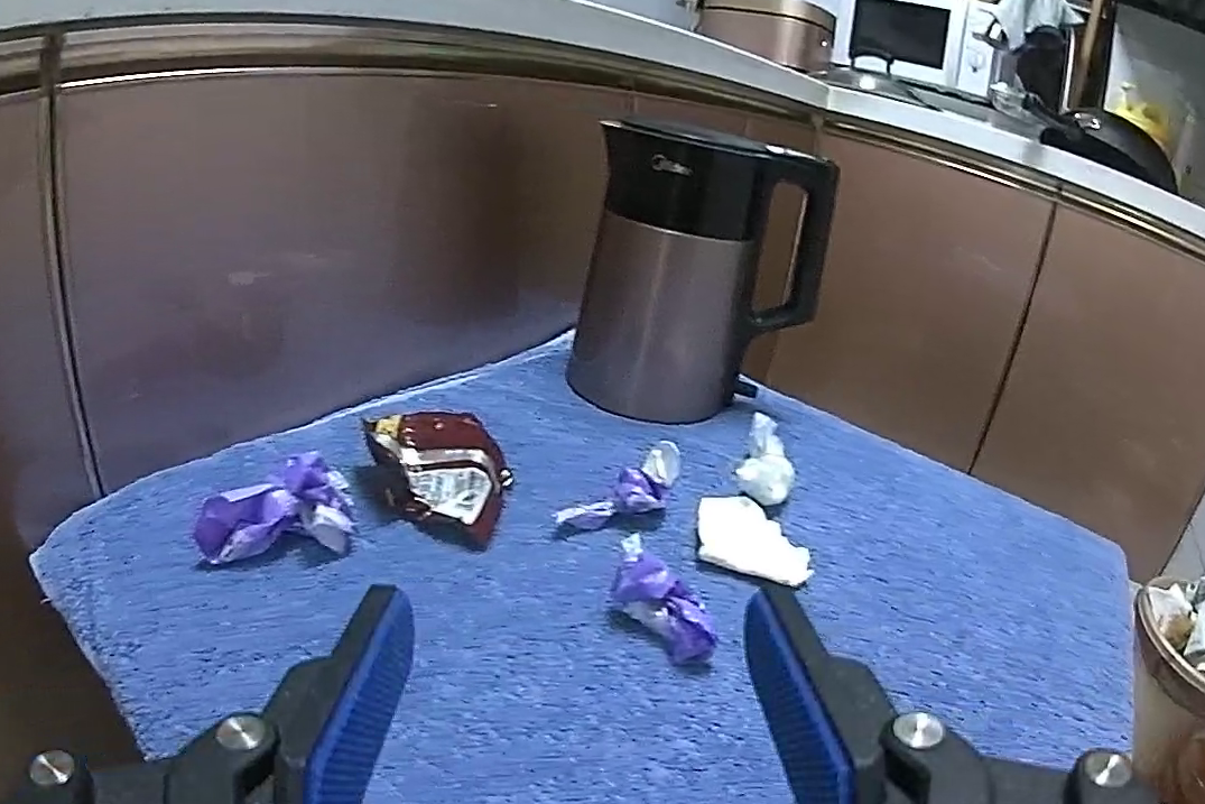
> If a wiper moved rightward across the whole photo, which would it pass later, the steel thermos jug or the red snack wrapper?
the steel thermos jug
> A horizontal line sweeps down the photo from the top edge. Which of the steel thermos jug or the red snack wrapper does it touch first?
the steel thermos jug
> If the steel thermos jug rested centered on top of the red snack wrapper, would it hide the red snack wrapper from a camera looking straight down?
yes
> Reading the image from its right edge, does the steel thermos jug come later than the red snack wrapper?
no
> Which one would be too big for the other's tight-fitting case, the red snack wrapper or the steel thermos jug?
the steel thermos jug
